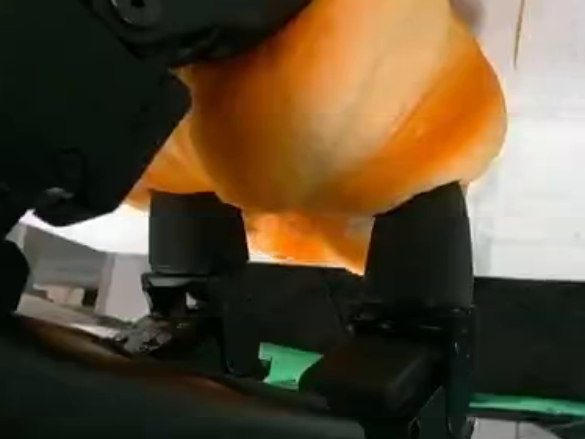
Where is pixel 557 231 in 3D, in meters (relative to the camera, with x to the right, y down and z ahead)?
(0.145, 0.006, 0.323)

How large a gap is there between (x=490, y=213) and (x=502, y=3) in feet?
0.57

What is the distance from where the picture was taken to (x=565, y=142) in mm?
214

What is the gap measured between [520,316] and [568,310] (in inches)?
2.35

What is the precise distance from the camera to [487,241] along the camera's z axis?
36.0 cm

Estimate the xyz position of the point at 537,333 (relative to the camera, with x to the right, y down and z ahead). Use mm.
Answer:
(304, 142, 726)

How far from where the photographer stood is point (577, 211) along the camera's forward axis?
0.29 m

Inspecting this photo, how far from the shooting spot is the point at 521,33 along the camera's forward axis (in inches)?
6.15

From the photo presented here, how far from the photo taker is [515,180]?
25.7 centimetres

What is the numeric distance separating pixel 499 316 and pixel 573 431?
41.2 centimetres

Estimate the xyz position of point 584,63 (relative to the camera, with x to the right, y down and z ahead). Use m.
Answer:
(0.080, -0.043, 0.164)

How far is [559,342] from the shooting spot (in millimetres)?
714

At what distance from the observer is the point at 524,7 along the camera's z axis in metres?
0.15

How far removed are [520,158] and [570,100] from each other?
50 millimetres

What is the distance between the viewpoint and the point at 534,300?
2.414ft

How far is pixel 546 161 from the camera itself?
0.766ft
